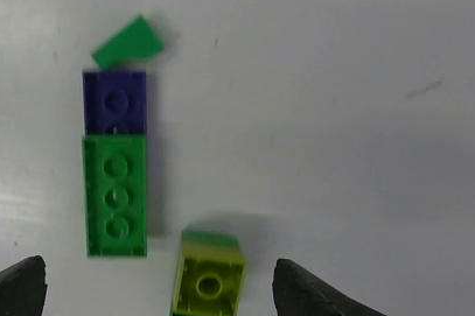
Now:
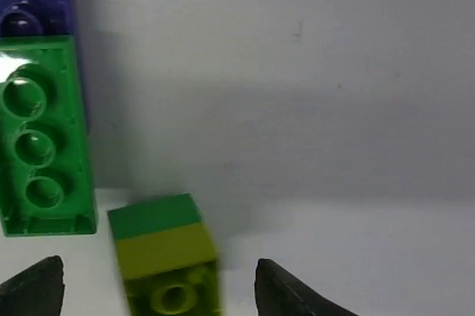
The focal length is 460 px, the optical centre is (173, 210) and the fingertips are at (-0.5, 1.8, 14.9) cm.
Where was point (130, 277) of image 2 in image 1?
[186, 256]
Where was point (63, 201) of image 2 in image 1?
[128, 235]
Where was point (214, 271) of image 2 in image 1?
[240, 275]
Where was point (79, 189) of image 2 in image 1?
[138, 228]
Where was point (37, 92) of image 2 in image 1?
[123, 165]
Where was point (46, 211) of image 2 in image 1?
[116, 241]
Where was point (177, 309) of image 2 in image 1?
[211, 295]
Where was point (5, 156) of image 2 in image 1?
[96, 205]
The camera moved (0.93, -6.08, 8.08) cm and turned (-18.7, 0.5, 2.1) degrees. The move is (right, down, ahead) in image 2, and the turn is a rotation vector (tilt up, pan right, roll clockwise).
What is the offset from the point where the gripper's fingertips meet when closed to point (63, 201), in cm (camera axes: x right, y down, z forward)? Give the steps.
Match in image 1: (128, 235)
Lens distortion: small
With the camera's turn undone = (128, 235) rotated by (18.7, -0.5, -2.1) degrees = (120, 83)
Parallax in y = 83 - 201 = -118 px
Pixels from centre = 83 - 210 = -127 px
Depth = (focal length · move down - pixels from centre · move ahead) / parallax = (460 · (-6.08) - (-127) · 8.08) / (-118) = (-2796.8 - (-1026.16)) / (-118) = -1770.64 / (-118) = 15.0 cm
Right of the camera = (x - centre x) · depth / focal length = (63 - 173) · 15.0 / 460 = -3.6 cm
Down from the camera = (y - centre y) · depth / focal length = (201 - 210) · 15.0 / 460 = -0.3 cm
From the fingertips = (right, down, depth) - fingertips = (-3.6, -0.3, 15.0) - (-0.5, 1.8, 14.9) = (-3.1, -2.1, 0.1) cm
Between the fingers? no
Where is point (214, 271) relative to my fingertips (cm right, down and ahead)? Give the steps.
Match in image 1: (240, 275)
Lens distortion: small
With the camera's turn undone = (240, 275) rotated by (18.7, -0.5, -2.1) degrees = (236, 121)
Parallax in y = 121 - 271 = -150 px
Pixels from centre = 121 - 210 = -89 px
Depth = (focal length · move down - pixels from centre · move ahead) / parallax = (460 · (-6.08) - (-89) · 8.08) / (-150) = (-2796.8 - (-719.12)) / (-150) = -2077.68 / (-150) = 13.9 cm
Right of the camera = (x - centre x) · depth / focal length = (214 - 173) · 13.9 / 460 = 1.2 cm
Down from the camera = (y - centre y) · depth / focal length = (271 - 210) · 13.9 / 460 = 1.8 cm
From the fingertips = (right, down, depth) - fingertips = (1.2, 1.8, 13.9) - (-0.5, 1.8, 14.9) = (1.7, 0.0, -1.0) cm
Between the fingers? yes
